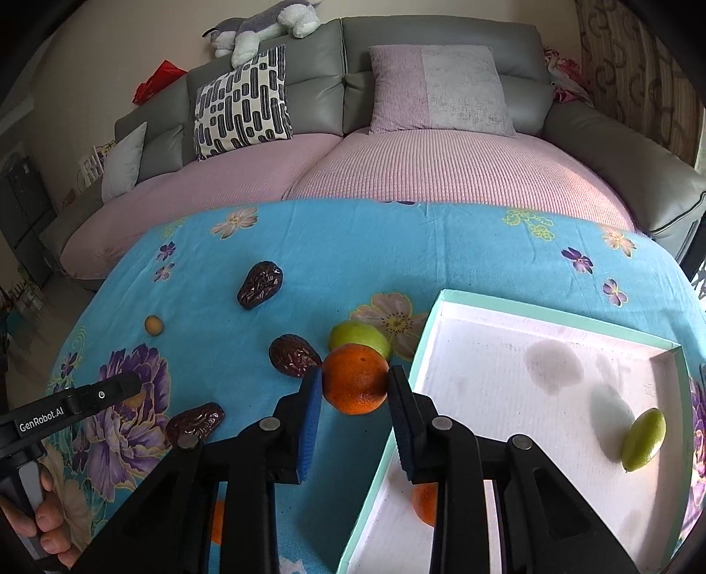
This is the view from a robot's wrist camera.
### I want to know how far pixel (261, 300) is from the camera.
around 0.266 m

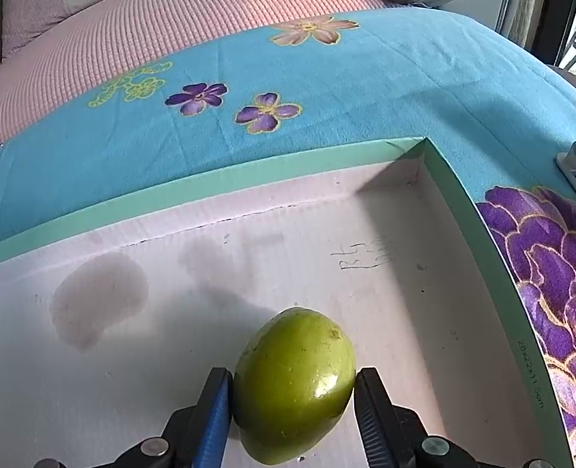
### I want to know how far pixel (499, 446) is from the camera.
around 0.108 m

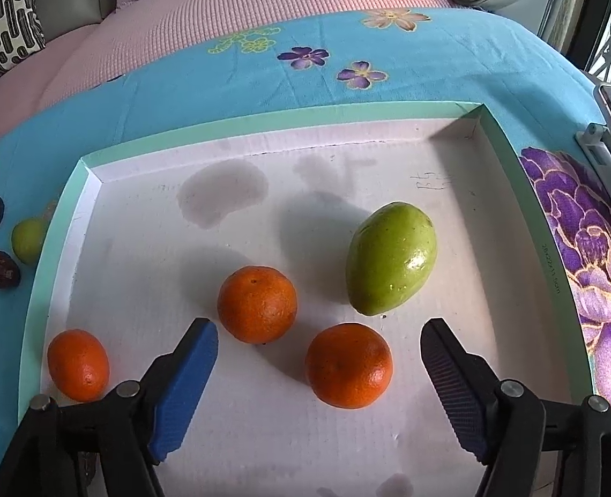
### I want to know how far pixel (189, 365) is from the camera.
around 0.088 m

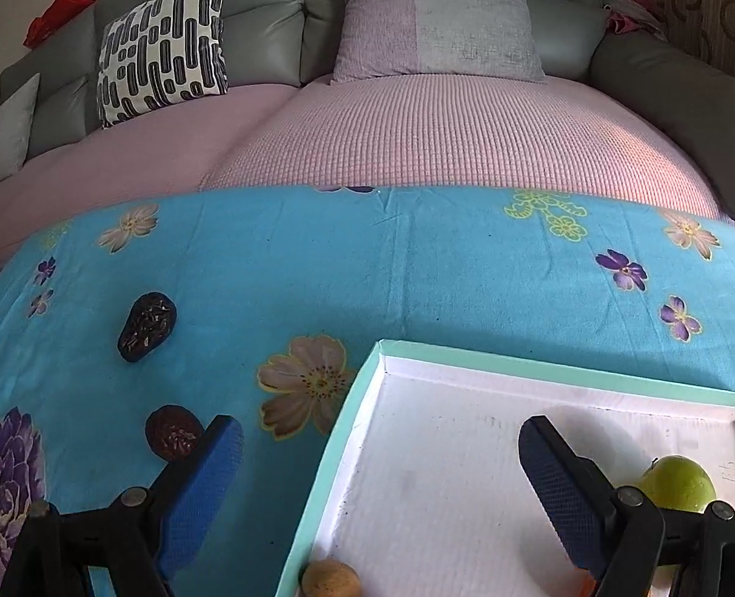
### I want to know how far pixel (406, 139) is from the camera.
around 0.417 m

